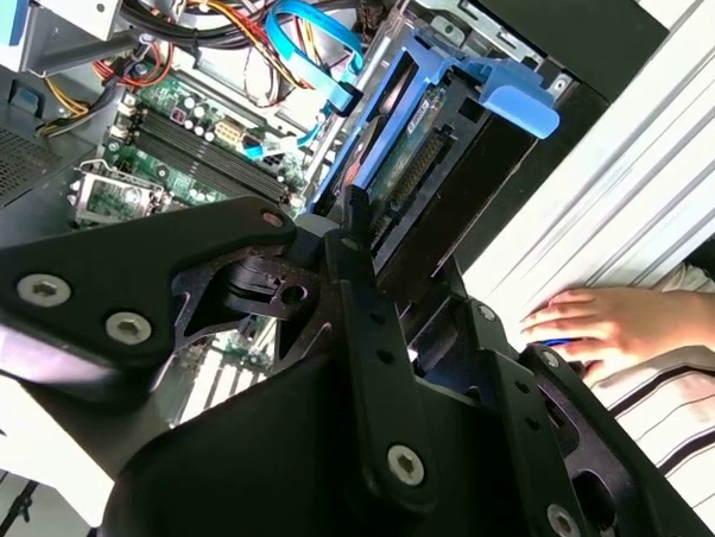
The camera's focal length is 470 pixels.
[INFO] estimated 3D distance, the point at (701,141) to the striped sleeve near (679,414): 374 millimetres
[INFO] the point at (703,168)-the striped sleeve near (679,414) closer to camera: The point at (703,168)
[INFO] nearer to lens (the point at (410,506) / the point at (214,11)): The point at (410,506)
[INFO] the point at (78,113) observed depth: 342 millimetres
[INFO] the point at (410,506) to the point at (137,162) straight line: 409 millimetres
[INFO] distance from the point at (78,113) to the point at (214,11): 128 millimetres
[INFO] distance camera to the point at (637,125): 395 millimetres
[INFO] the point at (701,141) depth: 401 millimetres
